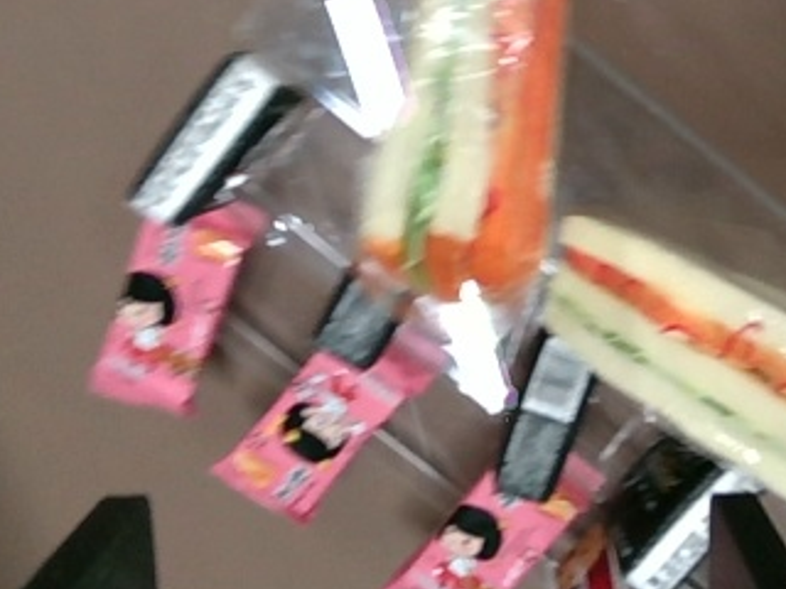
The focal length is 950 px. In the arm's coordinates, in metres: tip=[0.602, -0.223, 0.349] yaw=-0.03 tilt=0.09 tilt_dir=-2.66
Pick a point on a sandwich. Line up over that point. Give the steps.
Sandwich: pixel (472, 94)
Spot straight below the gripper: (500, 291)
Gap right in the picture ≈ -0.009 m
Gap up in the picture ≈ 0.055 m
Picture right, in the arm's axes = (cos(yaw), sin(yaw)) = (cos(-0.03), sin(-0.03)) = (1.000, -0.030)
Picture up, in the arm's axes = (-sin(yaw), cos(yaw)) = (0.030, 1.000)
Move = gap right · picture right + gap up · picture up = -0.009 · (1.000, -0.030) + 0.055 · (0.030, 1.000) = (-0.007, 0.055) m
Goal = tip + move = (0.602, -0.223) + (-0.007, 0.055) = (0.595, -0.168) m
Length of the move = √((-0.007)² + 0.055²) = 0.055 m
Lined up before moving (within 0.02 m)? 0.055 ≥ 0.02, so no
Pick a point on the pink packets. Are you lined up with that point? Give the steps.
Pink packets: pixel (318, 435)
Spot straight below the gripper: (500, 291)
Gap right in the picture ≈ -0.108 m
Gap up in the picture ≈ -0.126 m
Picture right, in the arm's axes = (cos(yaw), sin(yaw)) = (cos(-0.03), sin(-0.03)) = (1.000, -0.030)
Picture up, in the arm's axes = (-sin(yaw), cos(yaw)) = (0.030, 1.000)
Move = gap right · picture right + gap up · picture up = -0.108 · (1.000, -0.030) + (-0.126) · (0.030, 1.000) = (-0.112, -0.123) m
Goal = tip + move = (0.602, -0.223) + (-0.112, -0.123) = (0.490, -0.346) m
Length of the move = √((-0.112)² + (-0.123)²) = 0.166 m
Lined up (within 0.02 m)? 0.166 ≥ 0.02, so no
